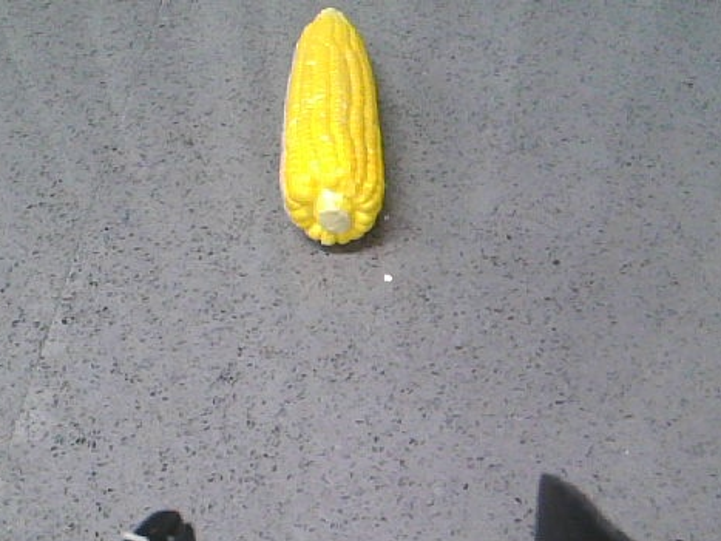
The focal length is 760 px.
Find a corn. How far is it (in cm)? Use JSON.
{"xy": [331, 147], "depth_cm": 35.2}
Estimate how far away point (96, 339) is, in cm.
34.5
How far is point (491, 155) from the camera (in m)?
0.420
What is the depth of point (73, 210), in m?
0.393
